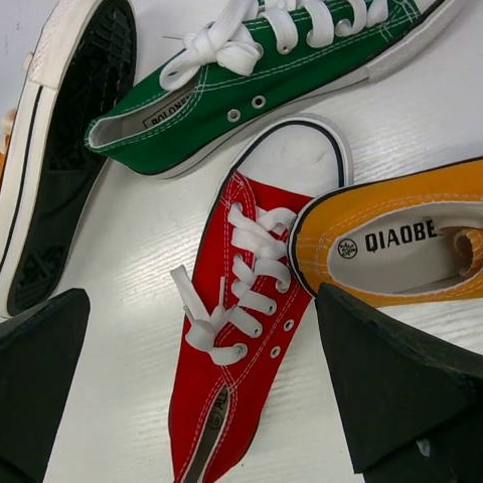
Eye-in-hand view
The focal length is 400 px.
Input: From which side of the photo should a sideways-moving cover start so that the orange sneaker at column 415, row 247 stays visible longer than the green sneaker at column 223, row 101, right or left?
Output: Left
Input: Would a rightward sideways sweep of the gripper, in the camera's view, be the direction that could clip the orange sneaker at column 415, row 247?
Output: Yes
